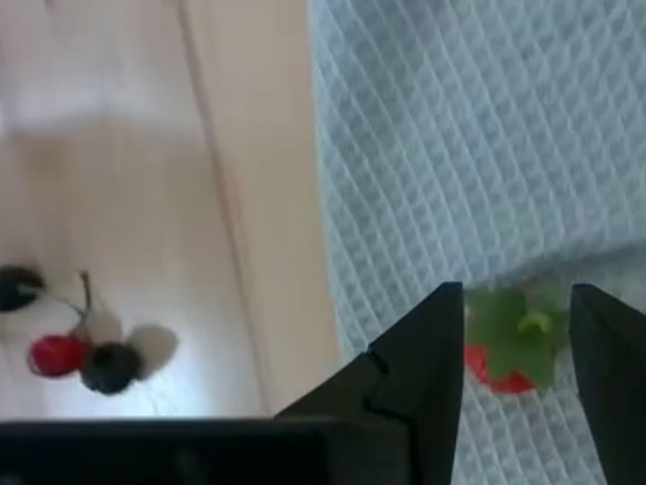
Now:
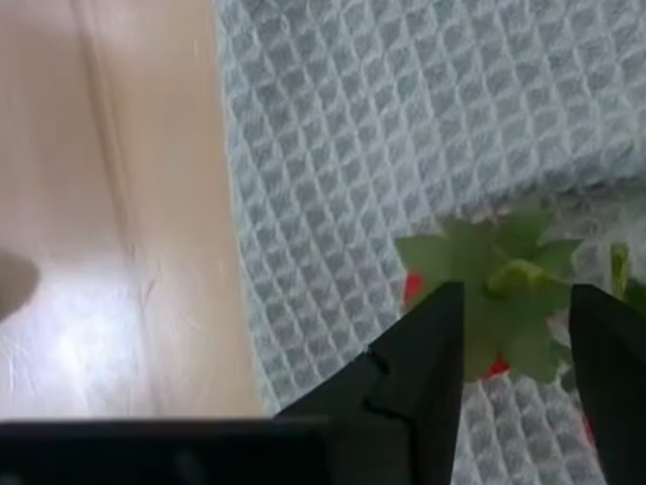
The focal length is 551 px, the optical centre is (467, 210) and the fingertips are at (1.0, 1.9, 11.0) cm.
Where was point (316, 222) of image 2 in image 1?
[393, 293]
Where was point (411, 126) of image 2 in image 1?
[456, 223]
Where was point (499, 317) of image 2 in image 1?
[526, 354]
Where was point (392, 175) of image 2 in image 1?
[444, 257]
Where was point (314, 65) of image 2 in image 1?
[386, 185]
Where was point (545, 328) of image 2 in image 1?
[557, 360]
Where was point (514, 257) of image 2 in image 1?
[533, 310]
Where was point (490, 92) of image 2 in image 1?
[509, 198]
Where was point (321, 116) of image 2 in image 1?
[392, 219]
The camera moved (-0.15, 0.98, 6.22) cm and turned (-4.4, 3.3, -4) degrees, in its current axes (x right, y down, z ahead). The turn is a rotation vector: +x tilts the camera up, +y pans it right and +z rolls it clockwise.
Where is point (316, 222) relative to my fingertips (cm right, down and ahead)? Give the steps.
Match in image 1: (393, 293)
Lens distortion: small
Corrected for the turn = (393, 293) rotated by (4.4, -3.3, 4) degrees = (357, 244)
Shift in x = 357 − 316 = 41 px
Pixels from centre = 357 − 467 = -110 px
Depth = (focal length × move right − pixels from centre × move ahead) ÷ shift = (551 × (-0.15) − (-110) × 6.22) ÷ 41 = (-82.65 − (-684.2)) ÷ 41 = 601.55 ÷ 41 = 14.7 cm
Right of the camera = (x − centre x) × depth ÷ focal length = (316 − 467) × 14.7 ÷ 551 = -4.0 cm
Down from the camera = (y − centre y) × depth ÷ focal length = (222 − 210) × 14.7 ÷ 551 = 0.3 cm
From the fingertips = (right, down, depth) − fingertips = (-4.0, 0.3, 14.7) − (1.0, 1.9, 11.0) = (-5.0, -1.6, 3.7) cm
If I closed now, would that point be between the fingertips? no
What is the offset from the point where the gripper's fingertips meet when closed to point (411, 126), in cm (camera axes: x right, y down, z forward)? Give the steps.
Match in image 1: (456, 223)
Lens distortion: small
Corrected for the turn = (456, 223) rotated by (4.4, -3.3, 4) degrees = (425, 179)
Shift in y = 179 − 126 = 53 px
Pixels from centre = 179 − 210 = -31 px
Depth = (focal length × move down − pixels from centre × move ahead) ÷ shift = (551 × 0.98 − (-31) × 6.22) ÷ 53 = (539.98 − (-192.82)) ÷ 53 = 732.8 ÷ 53 = 13.8 cm
Right of the camera = (x − centre x) × depth ÷ focal length = (411 − 467) × 13.8 ÷ 551 = -1.4 cm
Down from the camera = (y − centre y) × depth ÷ focal length = (126 − 210) × 13.8 ÷ 551 = -2.1 cm
From the fingertips = (right, down, depth) − fingertips = (-1.4, -2.1, 13.8) − (1.0, 1.9, 11.0) = (-2.4, -4.0, 2.8) cm
If I closed now, would that point be between the fingertips? no
